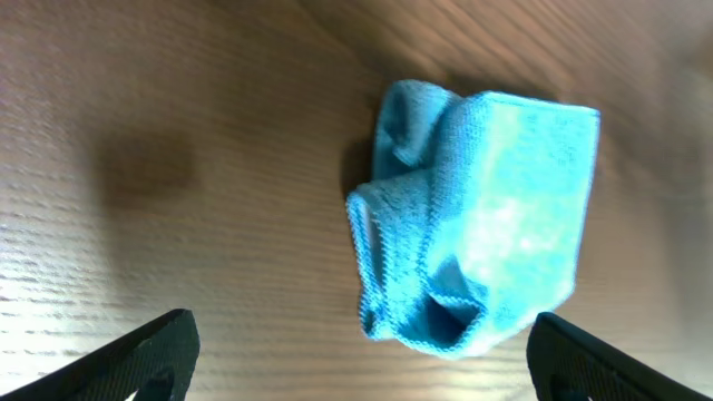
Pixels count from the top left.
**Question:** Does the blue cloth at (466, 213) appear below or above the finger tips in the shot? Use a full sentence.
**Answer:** In the shot, the blue cloth at (466, 213) is above the finger tips.

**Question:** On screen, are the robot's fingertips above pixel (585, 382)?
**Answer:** Yes.

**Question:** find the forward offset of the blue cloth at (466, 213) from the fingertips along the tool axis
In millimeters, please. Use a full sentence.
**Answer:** The gripper's remaining advance to be level with the blue cloth at (466, 213) is 75 millimeters.

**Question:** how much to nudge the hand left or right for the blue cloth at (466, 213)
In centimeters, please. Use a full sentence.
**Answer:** The lateral shift required before the jaws line up with the blue cloth at (466, 213) is 5.0 centimeters to the right.

